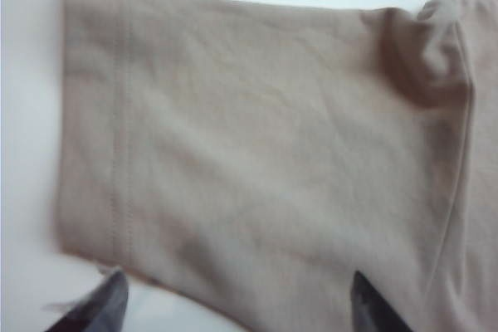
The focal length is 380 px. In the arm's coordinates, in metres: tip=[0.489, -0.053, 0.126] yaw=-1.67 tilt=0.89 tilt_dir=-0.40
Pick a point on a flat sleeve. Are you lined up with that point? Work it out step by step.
Flat sleeve: pixel (250, 142)
Going straight down, the gripper lands at: (186, 273)
Error right in the image ≈ 0.024 m
Error up in the image ≈ 0.063 m
Image right, in the arm's axes = (cos(yaw), sin(yaw)) = (cos(-1.67), sin(-1.67)) = (-0.099, -0.995)
Image up, in the arm's axes = (-sin(yaw), cos(yaw)) = (0.995, -0.099)
Move = error right × image right + error up × image up = 0.024 × (-0.099, -0.995) + 0.063 × (0.995, -0.099) = (0.060, -0.030) m
Target = tip + move = (0.489, -0.053) + (0.060, -0.030) = (0.549, -0.083) m
Length of the move = √(0.060² + (-0.030)²) = 0.067 m
Lined up (within 0.02 m)? 0.067 ≥ 0.02, so no
